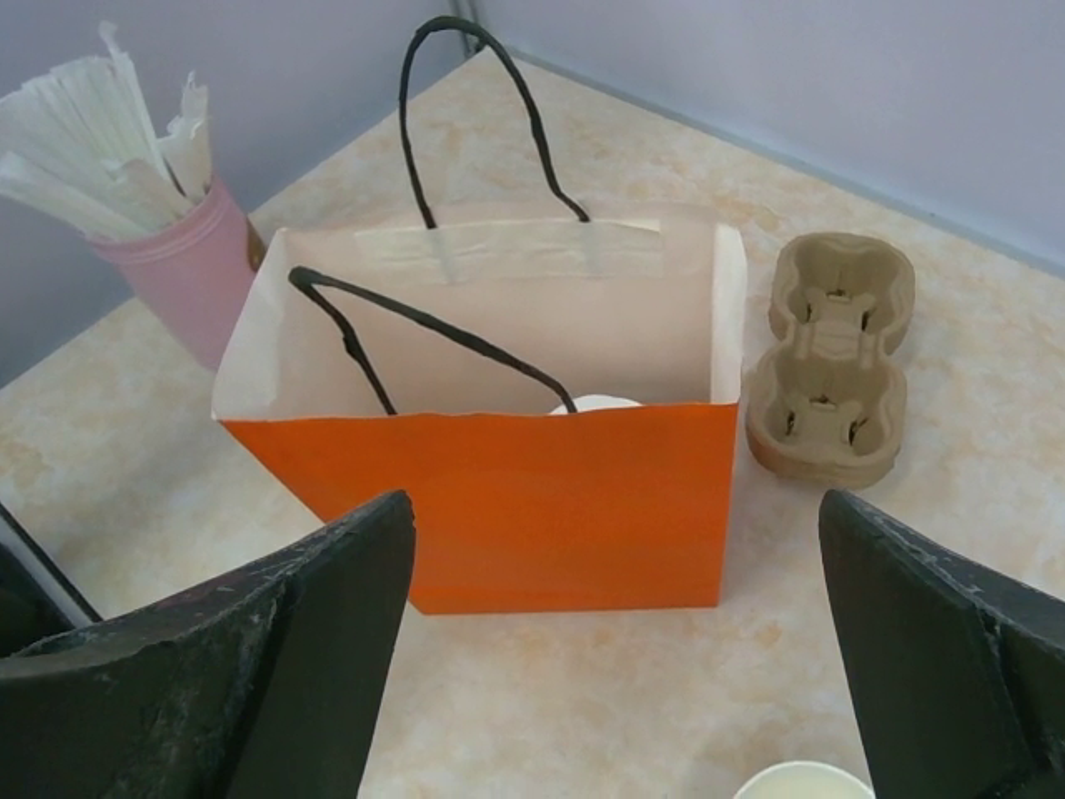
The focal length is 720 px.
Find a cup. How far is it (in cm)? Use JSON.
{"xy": [187, 267], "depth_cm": 54.7}
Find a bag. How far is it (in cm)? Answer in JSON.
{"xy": [436, 375], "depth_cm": 42.9}
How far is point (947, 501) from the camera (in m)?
0.532
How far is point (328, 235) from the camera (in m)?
0.349
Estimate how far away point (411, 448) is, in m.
0.300
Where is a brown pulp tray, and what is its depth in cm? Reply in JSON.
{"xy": [824, 420], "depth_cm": 53.8}
